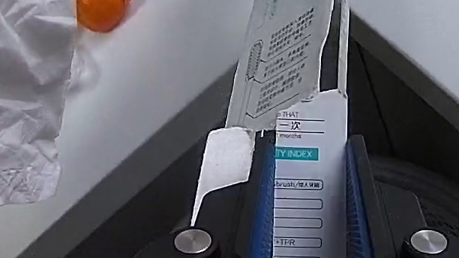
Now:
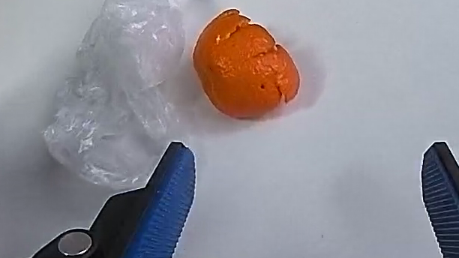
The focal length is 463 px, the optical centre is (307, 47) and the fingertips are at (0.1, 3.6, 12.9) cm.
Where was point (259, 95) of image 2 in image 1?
[109, 4]
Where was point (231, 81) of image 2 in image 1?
[90, 2]
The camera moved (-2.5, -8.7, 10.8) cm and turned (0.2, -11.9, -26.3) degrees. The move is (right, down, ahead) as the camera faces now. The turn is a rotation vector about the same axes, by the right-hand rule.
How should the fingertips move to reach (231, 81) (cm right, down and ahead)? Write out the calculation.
Match in image 1: (90, 2)
Lens distortion: too large to triangulate
Depth by eye: about 18.9 cm
Right of the camera = (x - centre x) * depth / focal length = (231 - 307) * 18.9 / 463 = -3.1 cm
Down from the camera = (y - centre y) * depth / focal length = (81 - 47) * 18.9 / 463 = 1.4 cm
Offset = (right, down, depth) - fingertips = (-3.1, 1.4, 18.9) - (0.1, 3.6, 12.9) = (-3.2, -2.2, 6.0) cm
Between the fingers? no
